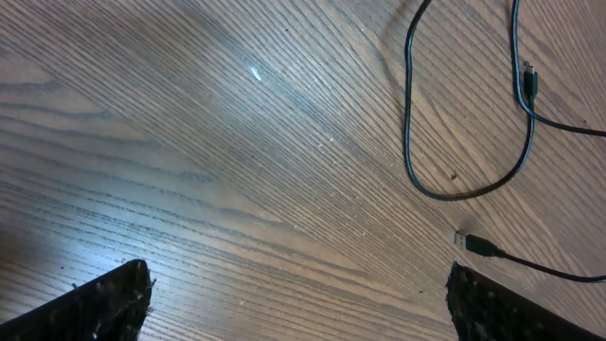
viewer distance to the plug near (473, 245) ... 33.5cm
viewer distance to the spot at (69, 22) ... 18.3cm
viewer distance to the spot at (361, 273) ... 30.1cm
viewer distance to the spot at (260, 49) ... 21.9cm
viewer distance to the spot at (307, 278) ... 28.3cm
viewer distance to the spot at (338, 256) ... 28.7cm
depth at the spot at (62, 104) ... 19.2cm
